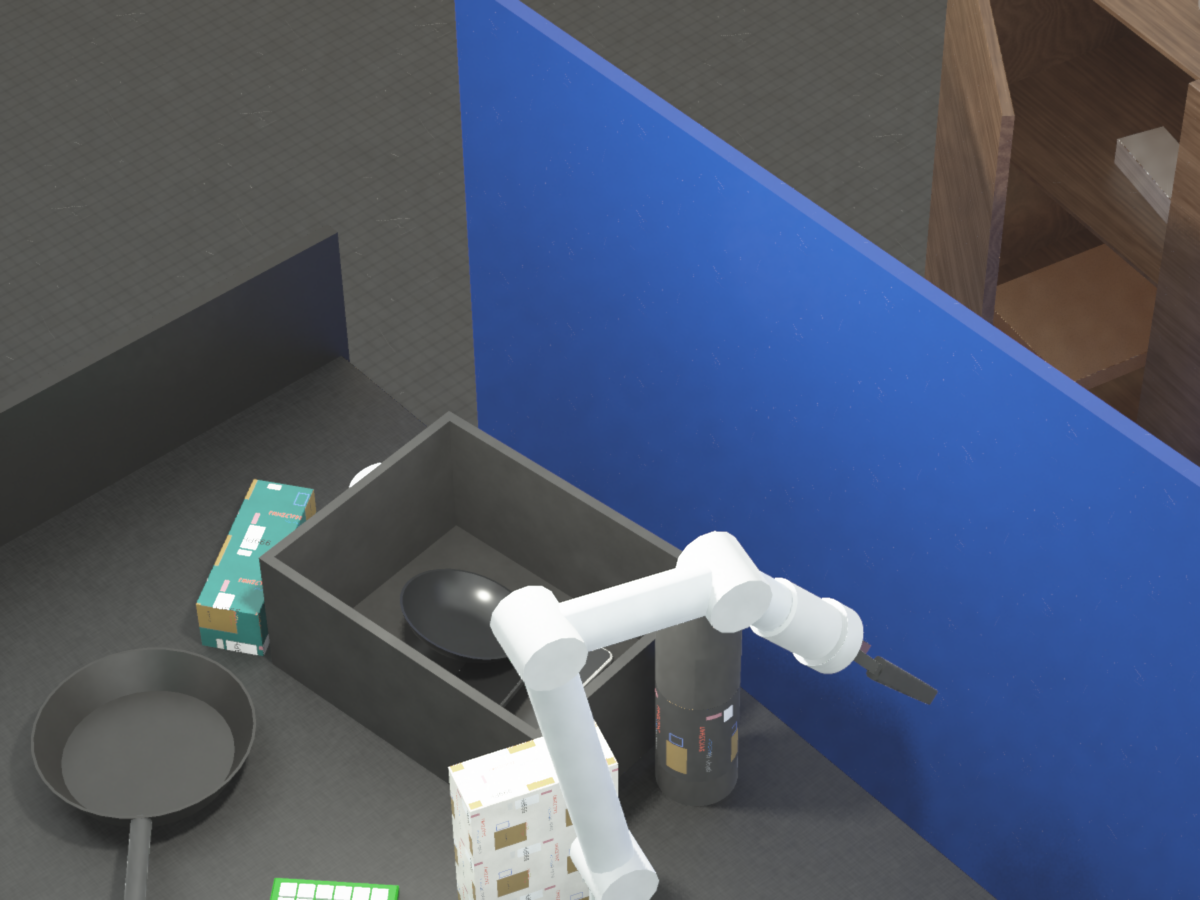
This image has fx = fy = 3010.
sensor-to-pan at x=143, y=742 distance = 3.26m
point x=382, y=448 observed depth = 3.59m
the bottle at x=697, y=711 z-depth = 3.08m
the box at x=238, y=567 depth value = 3.35m
camera range to the bowl at x=454, y=613 = 3.35m
viewer distance to point x=1139, y=313 = 3.92m
point x=742, y=652 camera range = 3.74m
